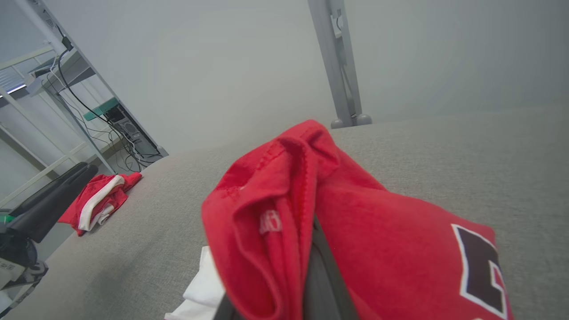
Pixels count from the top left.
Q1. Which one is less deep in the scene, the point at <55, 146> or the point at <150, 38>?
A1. the point at <150, 38>

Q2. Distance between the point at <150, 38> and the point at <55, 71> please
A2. approximately 0.802 metres

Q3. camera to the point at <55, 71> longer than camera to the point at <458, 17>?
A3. yes

